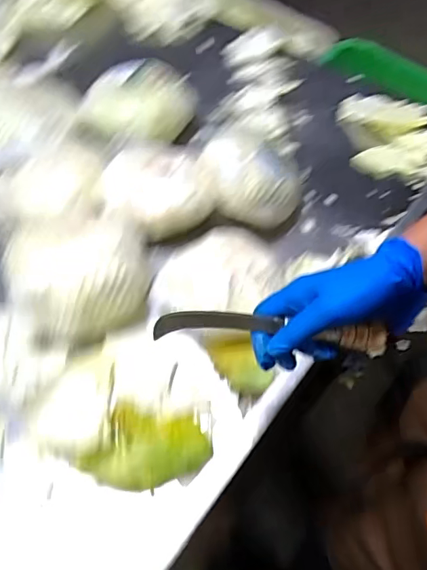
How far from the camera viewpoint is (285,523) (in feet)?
3.771

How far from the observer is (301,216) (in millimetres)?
762

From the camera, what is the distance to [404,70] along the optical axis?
1278mm

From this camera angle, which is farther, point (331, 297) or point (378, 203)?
point (378, 203)

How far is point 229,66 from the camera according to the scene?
38.67 inches

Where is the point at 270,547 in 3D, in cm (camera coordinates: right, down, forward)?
(14.4, 64.5, 113.5)

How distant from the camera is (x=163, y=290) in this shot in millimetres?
637

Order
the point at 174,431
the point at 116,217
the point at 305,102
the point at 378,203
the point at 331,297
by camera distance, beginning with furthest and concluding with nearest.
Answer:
the point at 305,102 → the point at 378,203 → the point at 116,217 → the point at 174,431 → the point at 331,297

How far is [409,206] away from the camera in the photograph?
73.4cm

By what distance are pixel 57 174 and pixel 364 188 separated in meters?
0.474

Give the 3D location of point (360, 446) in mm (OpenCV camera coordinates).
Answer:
(379, 409, 1168)

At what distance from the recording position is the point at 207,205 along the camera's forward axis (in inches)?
27.93

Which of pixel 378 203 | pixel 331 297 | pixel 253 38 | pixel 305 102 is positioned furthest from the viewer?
pixel 253 38

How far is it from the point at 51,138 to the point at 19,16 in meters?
0.386

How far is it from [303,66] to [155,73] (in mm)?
312

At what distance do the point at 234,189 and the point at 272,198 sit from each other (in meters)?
0.054

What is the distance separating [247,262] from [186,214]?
0.457 feet

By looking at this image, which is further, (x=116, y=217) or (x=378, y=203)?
(x=378, y=203)

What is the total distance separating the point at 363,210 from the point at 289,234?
135 millimetres

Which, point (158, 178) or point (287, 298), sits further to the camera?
point (158, 178)

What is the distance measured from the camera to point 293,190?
0.713 meters

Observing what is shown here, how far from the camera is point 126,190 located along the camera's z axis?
703mm

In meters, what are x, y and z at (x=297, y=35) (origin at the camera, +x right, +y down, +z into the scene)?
(0.251, -0.699, 1.433)
